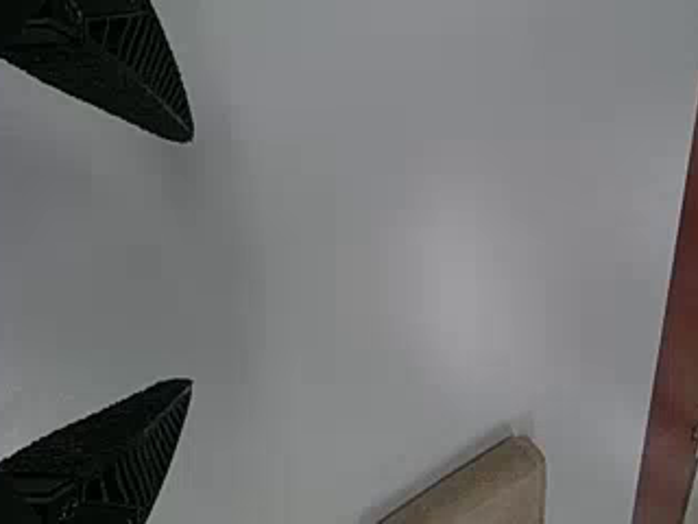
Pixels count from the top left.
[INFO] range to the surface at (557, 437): 46 centimeters
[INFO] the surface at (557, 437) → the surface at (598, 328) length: 12 centimeters
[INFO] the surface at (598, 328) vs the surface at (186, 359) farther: the surface at (598, 328)
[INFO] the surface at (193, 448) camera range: 27 centimeters
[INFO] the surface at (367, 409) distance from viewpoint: 33 centimeters
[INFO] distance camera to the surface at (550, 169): 34 centimeters
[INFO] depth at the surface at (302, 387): 30 centimeters
